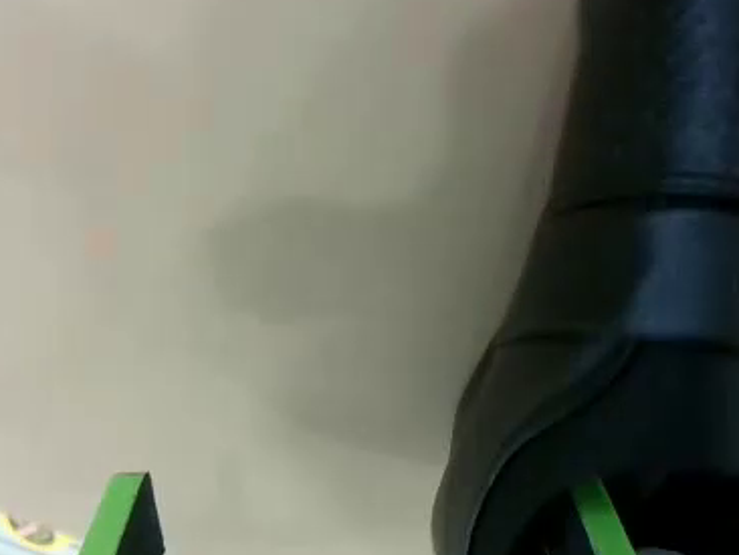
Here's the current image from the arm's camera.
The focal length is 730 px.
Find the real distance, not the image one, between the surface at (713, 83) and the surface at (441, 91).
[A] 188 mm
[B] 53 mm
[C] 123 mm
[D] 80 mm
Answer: D
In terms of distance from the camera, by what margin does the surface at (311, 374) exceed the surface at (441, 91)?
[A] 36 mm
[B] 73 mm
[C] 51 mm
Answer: C
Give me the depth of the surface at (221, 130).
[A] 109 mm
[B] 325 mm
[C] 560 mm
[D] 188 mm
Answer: D
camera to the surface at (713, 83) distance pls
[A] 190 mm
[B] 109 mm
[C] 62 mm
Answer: B
